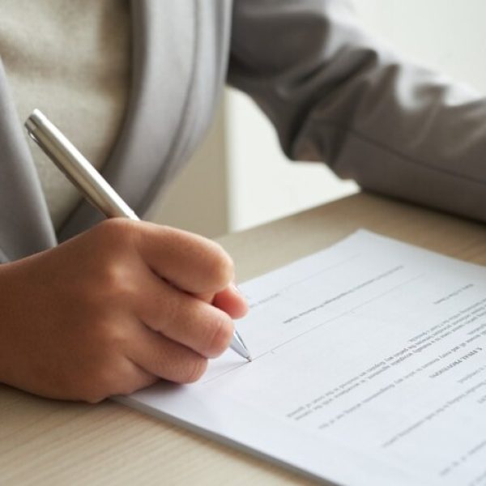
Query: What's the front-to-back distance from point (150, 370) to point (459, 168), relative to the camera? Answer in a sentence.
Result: The depth of point (459, 168) minus the depth of point (150, 370) comes out to 0.179 metres.
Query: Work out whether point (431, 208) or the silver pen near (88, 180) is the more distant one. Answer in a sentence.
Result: Between point (431, 208) and the silver pen near (88, 180), the more distant from the lens is point (431, 208).
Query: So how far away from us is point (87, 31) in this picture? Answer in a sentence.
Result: The range from the camera to point (87, 31) is 0.735 metres.
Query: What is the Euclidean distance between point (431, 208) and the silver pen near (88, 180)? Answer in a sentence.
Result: The vector from point (431, 208) to the silver pen near (88, 180) has a length of 0.240 metres.
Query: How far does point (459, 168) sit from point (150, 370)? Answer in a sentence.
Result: Taking depth into account, point (150, 370) and point (459, 168) are 0.245 metres apart.
